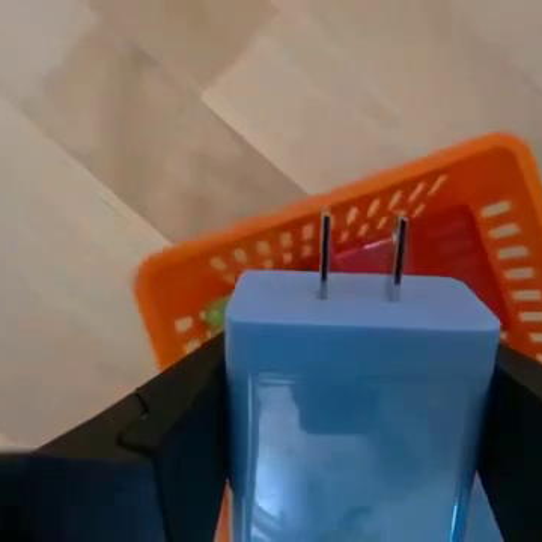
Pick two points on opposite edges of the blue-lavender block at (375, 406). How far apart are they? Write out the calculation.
Actual size ≈ 4.2 cm
Edges: (231, 406), (484, 406)
Size in pixels = 484 - 231 = 253 px
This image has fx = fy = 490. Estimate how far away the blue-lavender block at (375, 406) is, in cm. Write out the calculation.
Depth = focal length · actual size / size in pixels = 490 · 4.2 / 253 = 8.1 cm
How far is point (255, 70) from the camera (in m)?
0.188
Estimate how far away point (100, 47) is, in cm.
18.4
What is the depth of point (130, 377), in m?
0.181
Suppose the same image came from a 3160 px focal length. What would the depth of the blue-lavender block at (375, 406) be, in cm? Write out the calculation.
Depth = focal length · actual size / size in pixels = 3160 · 4.2 / 253 = 52.5 cm
